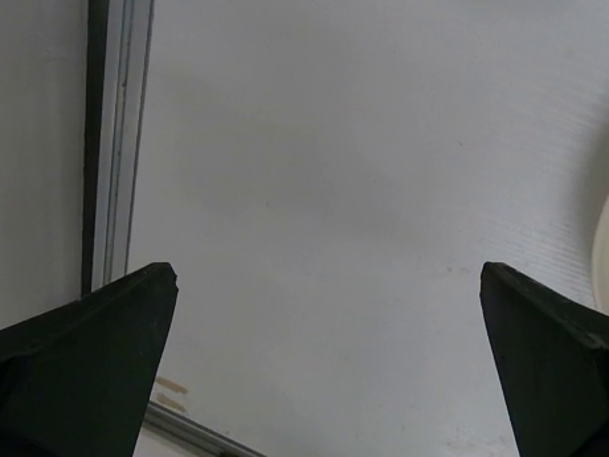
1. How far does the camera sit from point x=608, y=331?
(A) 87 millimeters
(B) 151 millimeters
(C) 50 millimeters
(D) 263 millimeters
A
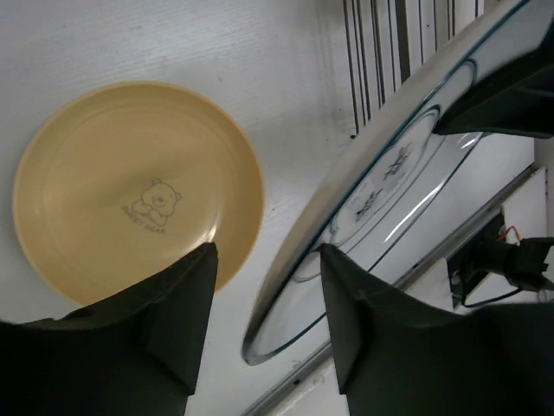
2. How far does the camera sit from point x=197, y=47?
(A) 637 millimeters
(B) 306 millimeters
B
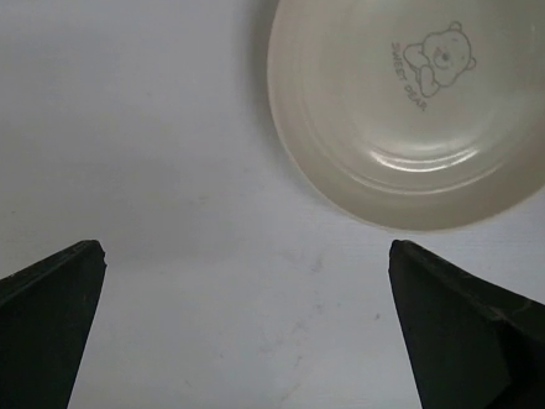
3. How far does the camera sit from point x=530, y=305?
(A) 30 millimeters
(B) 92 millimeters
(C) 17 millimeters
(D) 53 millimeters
B
